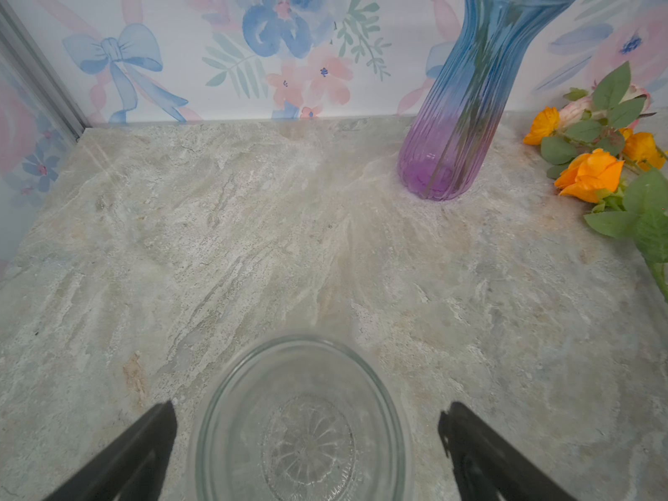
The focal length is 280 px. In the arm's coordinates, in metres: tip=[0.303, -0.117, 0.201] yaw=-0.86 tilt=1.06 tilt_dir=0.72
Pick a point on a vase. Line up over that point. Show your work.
Vase: pixel (449, 136)
Where the gripper would land: (307, 445)
Error right in the picture ≈ 0.169 m
Error up in the picture ≈ 0.283 m
Picture right, in the arm's axes = (cos(yaw), sin(yaw)) = (cos(-0.86), sin(-0.86)) = (0.652, -0.758)
Picture up, in the arm's axes = (-sin(yaw), cos(yaw)) = (0.758, 0.652)
Move = error right × picture right + error up × picture up = 0.169 × (0.652, -0.758) + 0.283 × (0.758, 0.652) = (0.325, 0.056) m
New position = tip + move = (0.303, -0.117) + (0.325, 0.056) = (0.628, -0.061) m
Distance to move = √(0.325² + 0.056²) = 0.330 m
Lined up before moving (within 0.02 m)? 0.330 ≥ 0.02, so no
